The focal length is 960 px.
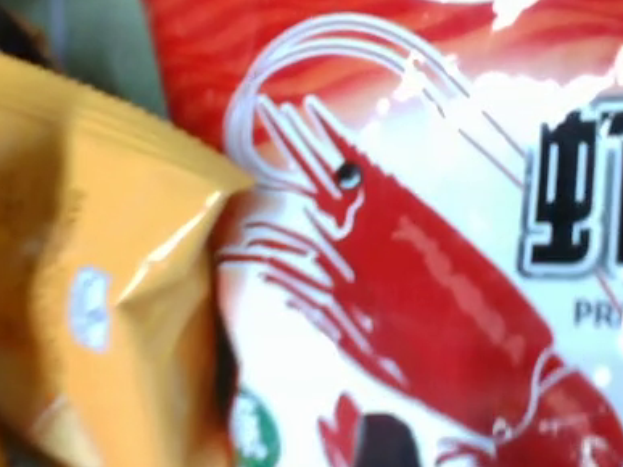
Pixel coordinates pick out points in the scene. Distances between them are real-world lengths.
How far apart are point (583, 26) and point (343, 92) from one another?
0.036 metres

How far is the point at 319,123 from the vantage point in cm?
15.0

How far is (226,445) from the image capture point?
167mm

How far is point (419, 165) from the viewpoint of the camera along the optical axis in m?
0.144

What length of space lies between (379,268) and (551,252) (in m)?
0.026

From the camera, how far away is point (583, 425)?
0.133 m

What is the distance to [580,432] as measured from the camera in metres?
0.134

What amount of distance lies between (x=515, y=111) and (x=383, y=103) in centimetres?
2.0

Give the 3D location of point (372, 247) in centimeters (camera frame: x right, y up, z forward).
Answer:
(0.9, -0.2, 14.8)

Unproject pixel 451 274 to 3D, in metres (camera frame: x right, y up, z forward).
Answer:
(0.020, -0.006, 0.142)

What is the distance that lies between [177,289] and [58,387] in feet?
0.087

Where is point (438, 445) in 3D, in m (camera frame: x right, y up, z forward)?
(0.018, -0.031, 0.143)

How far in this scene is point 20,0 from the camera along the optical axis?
0.193 metres

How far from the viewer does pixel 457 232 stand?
14.1cm

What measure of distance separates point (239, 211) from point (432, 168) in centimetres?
3.3

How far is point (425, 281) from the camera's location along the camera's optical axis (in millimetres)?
144

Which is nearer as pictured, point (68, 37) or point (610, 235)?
point (610, 235)

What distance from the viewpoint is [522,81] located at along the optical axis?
138 millimetres

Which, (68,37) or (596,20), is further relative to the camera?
(68,37)

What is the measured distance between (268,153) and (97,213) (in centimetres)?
2.9
